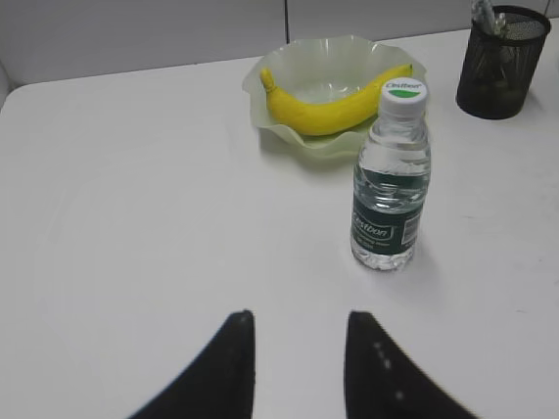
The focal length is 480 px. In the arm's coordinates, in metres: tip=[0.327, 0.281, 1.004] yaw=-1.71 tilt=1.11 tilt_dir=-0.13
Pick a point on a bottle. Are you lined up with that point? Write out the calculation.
Bottle: pixel (391, 180)
Spot straight below the gripper: below the image
Error right in the image ≈ 0.069 m
Error up in the image ≈ 0.207 m
Image right, in the arm's axes = (cos(yaw), sin(yaw)) = (cos(-1.71), sin(-1.71)) = (-0.139, -0.990)
Image up, in the arm's axes = (-sin(yaw), cos(yaw)) = (0.990, -0.139)
Move = error right × image right + error up × image up = 0.069 × (-0.139, -0.990) + 0.207 × (0.990, -0.139) = (0.195, -0.097) m
New position = tip + move = (0.327, 0.281) + (0.195, -0.097) = (0.522, 0.184) m
Distance to move = √(0.195² + (-0.097)²) = 0.218 m
Lined up (within 0.02 m)? 0.218 ≥ 0.02, so no
